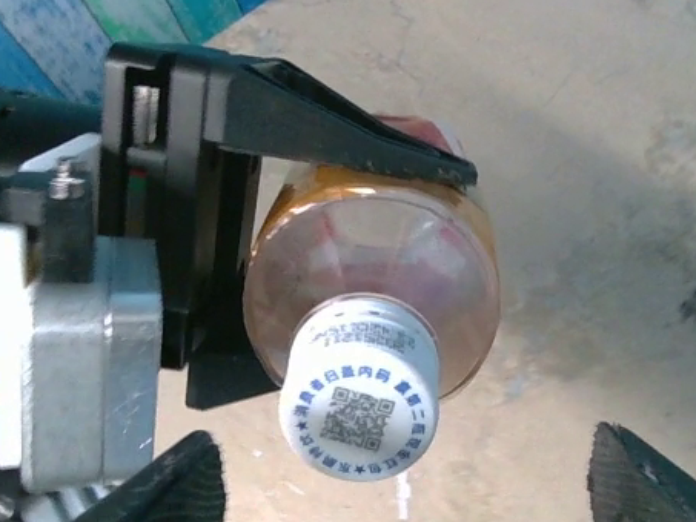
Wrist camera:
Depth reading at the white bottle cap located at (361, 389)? About 107 millimeters
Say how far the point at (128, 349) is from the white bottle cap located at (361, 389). About 43 millimeters
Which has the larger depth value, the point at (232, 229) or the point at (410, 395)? The point at (232, 229)
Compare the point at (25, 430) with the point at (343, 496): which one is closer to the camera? The point at (25, 430)
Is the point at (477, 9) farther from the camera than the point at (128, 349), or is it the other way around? The point at (477, 9)
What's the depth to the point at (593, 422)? About 389 millimeters
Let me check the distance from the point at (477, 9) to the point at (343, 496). About 505 millimeters
